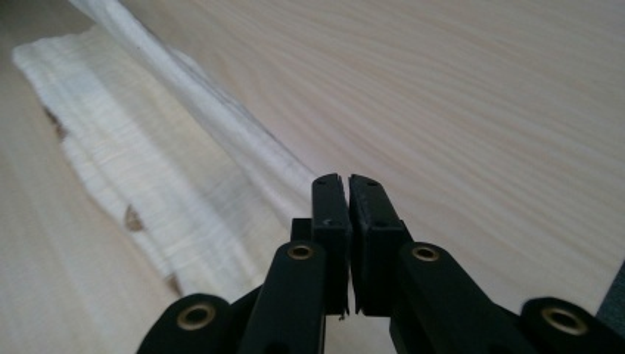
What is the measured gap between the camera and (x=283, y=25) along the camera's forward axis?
0.273 meters

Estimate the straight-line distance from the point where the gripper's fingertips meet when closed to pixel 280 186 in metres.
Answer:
0.063

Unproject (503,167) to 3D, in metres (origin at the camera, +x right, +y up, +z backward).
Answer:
(0.111, 0.005, -0.185)

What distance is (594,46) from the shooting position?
24.9 centimetres

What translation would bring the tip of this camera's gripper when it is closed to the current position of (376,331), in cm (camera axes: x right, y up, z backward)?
(1.9, -5.9, -2.4)

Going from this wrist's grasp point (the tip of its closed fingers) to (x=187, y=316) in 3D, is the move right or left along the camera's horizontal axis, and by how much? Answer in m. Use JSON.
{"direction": "left", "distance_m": 0.031}

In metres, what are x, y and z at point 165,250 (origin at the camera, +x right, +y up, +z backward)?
(-0.073, -0.037, -0.160)

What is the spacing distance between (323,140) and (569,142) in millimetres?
151

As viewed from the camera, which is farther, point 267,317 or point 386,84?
point 386,84

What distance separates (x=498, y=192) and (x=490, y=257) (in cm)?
4.0

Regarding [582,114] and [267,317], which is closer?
[267,317]

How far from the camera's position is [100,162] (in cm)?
19.2

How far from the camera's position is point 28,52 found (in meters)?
0.259

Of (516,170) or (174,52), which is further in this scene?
(174,52)

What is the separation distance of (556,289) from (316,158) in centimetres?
13.4

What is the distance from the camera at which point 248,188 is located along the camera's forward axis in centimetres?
17.9

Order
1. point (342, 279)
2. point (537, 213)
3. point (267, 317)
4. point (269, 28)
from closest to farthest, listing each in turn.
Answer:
point (267, 317)
point (342, 279)
point (537, 213)
point (269, 28)

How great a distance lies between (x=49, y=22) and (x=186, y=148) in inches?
8.56

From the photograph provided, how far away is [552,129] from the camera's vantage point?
0.660 feet

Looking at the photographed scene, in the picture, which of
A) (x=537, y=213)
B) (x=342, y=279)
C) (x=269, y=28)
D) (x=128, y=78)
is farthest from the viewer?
(x=269, y=28)

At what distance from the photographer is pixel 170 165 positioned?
19.0cm

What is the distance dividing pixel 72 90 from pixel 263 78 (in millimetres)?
138

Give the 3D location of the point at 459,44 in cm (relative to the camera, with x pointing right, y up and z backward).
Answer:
(11.8, 10.5, -25.4)

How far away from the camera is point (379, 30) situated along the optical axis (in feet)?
0.878

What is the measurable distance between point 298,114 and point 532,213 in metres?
0.147

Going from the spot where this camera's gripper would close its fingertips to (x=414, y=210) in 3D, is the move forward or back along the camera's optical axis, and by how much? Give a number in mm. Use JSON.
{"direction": "forward", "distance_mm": 58}

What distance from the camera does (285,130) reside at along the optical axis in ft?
0.673
